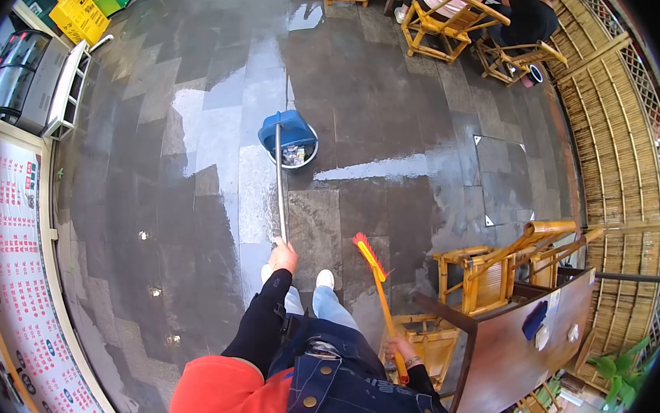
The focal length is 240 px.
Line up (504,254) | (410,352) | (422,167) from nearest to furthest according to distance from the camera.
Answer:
1. (410,352)
2. (504,254)
3. (422,167)

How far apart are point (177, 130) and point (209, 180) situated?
1.540ft

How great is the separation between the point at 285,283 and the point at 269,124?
67.3 centimetres

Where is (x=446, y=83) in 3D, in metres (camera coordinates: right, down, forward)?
(0.945, -0.987, 1.587)

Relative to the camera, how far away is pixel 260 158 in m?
1.39

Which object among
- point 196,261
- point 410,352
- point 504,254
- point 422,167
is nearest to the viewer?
point 410,352

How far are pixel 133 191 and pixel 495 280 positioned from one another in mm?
2444

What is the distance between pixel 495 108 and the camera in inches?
65.86

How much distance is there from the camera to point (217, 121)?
1.38 meters

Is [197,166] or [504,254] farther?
[197,166]

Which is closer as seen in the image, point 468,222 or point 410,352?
point 410,352

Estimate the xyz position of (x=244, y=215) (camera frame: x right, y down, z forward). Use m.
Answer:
(-0.501, 0.050, 1.351)

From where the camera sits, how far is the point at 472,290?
108.1 centimetres

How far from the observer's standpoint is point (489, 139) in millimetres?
1607

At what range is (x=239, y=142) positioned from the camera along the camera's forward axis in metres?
1.38

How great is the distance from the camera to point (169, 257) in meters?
1.25

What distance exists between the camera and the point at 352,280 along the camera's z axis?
137.1cm

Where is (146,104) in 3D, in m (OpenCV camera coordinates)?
(-1.389, -0.797, 1.308)

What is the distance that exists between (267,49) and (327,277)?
5.439 ft

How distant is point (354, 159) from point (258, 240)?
76.8 cm

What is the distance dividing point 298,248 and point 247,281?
1.202 feet

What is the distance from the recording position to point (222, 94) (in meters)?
1.40

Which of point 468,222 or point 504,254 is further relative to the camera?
point 468,222
